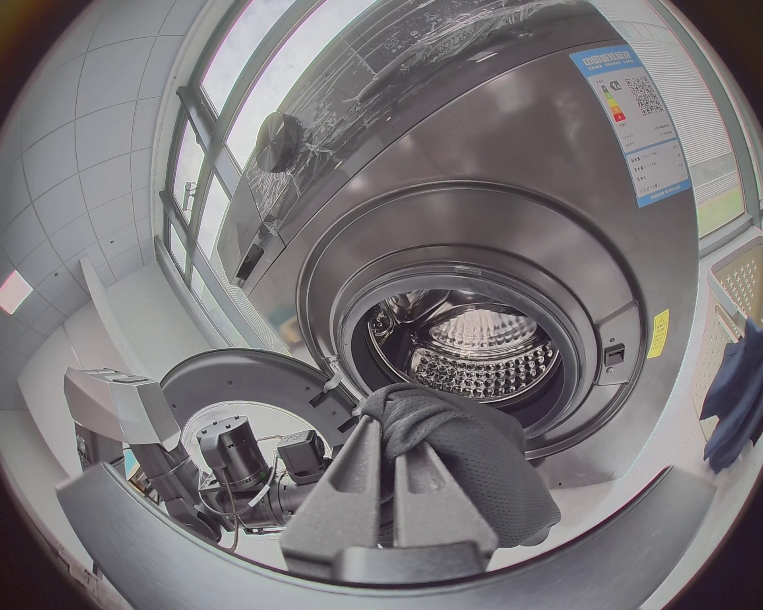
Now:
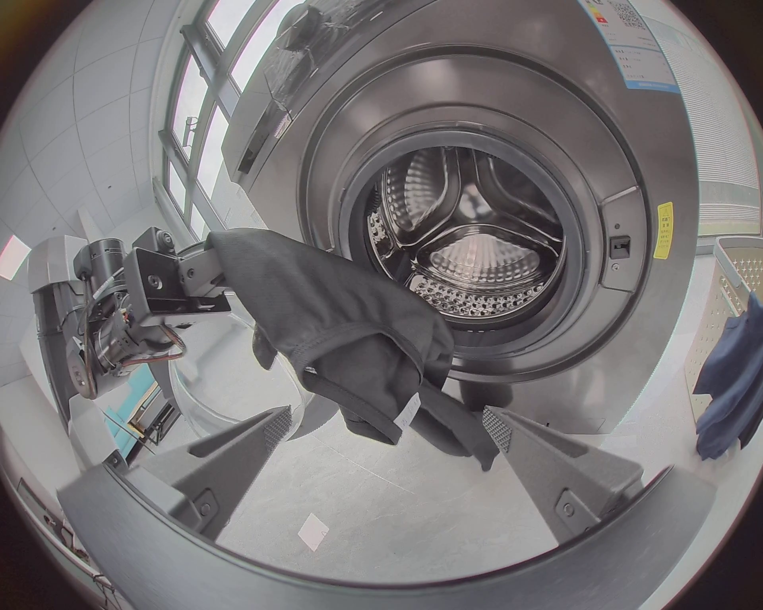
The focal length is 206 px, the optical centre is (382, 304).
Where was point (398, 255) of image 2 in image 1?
[399, 333]
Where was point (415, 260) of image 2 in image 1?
[415, 335]
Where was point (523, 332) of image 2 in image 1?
[527, 421]
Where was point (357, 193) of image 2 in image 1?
[357, 319]
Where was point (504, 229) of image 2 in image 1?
[499, 304]
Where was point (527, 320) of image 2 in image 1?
[531, 405]
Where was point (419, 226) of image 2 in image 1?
[417, 304]
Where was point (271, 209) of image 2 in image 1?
[273, 318]
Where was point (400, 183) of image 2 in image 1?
hidden
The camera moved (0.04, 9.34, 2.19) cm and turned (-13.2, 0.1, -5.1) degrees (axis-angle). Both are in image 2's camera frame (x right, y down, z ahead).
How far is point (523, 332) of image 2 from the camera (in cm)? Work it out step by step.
Same point in image 1: (527, 421)
Lens distortion: too large to triangulate
Depth by eye ≈ 25.8 cm
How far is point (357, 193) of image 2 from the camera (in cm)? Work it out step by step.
Same point in image 1: (357, 319)
Lens distortion: too large to triangulate
Depth by eye ≈ 23.2 cm
